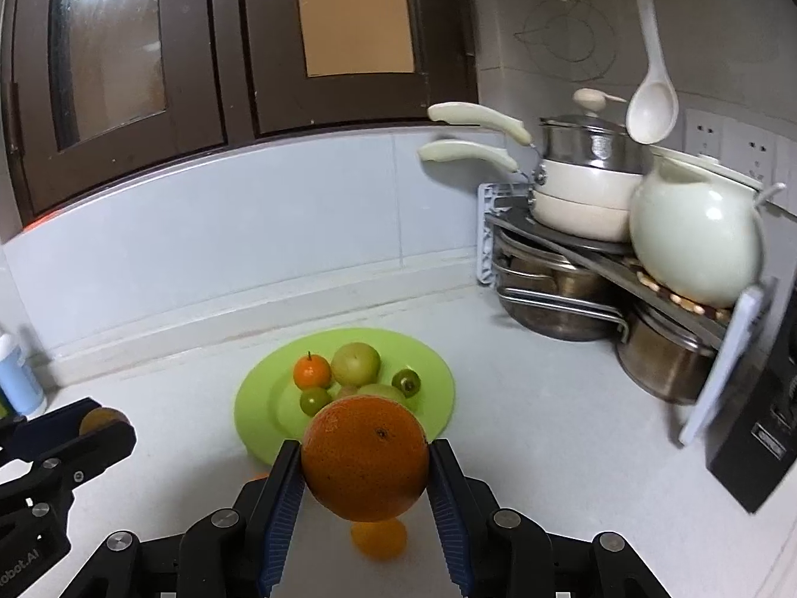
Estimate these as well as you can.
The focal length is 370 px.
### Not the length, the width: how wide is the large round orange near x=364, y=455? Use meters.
0.037

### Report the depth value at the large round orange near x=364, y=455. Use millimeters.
98

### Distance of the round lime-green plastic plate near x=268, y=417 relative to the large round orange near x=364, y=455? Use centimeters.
27.0

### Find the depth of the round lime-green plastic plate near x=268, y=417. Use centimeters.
34.7

